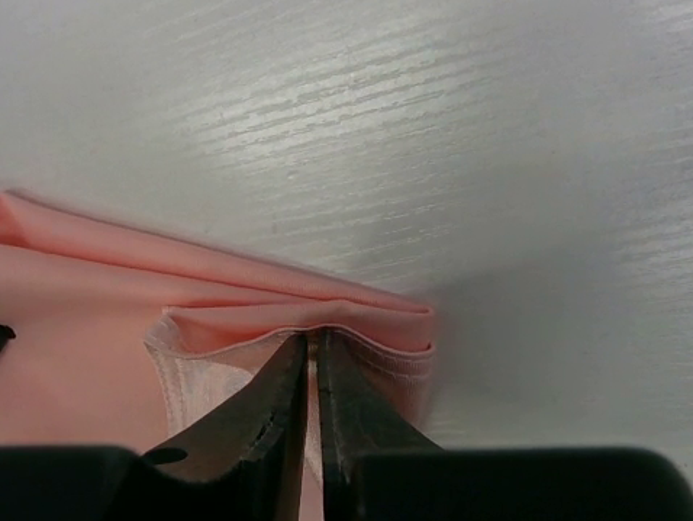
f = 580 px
Which of the two, the spot at <332, 2> or the spot at <339, 279>, is further from the camera? Answer in a sentence. Answer: Of the spot at <332, 2> and the spot at <339, 279>, the camera is farther from the spot at <339, 279>.
Taking depth into account, what's the distance between the spot at <332, 2> and the spot at <339, 279>? A rough figure will do. Answer in a sentence. Answer: The distance of the spot at <332, 2> from the spot at <339, 279> is about 7 cm.
Roughly how far is the spot at <689, 128> from the spot at <564, 50> in the actual scene? A rough figure will do. Answer in a sentence. Answer: The real-world distance between the spot at <689, 128> and the spot at <564, 50> is approximately 3 cm.
Depth to the spot at <669, 404>, please. A rough figure will do. Answer in a sentence. Answer: The spot at <669, 404> lies at roughly 13 cm from the camera.
does the spot at <651, 227> sit further than 7 cm away from the lens
(yes/no) Answer: yes
Please compute the straight-line distance between the spot at <669, 404> and the spot at <392, 119>. A rough figure will do. Answer in a sentence. Answer: The vector from the spot at <669, 404> to the spot at <392, 119> has a length of 9 cm.
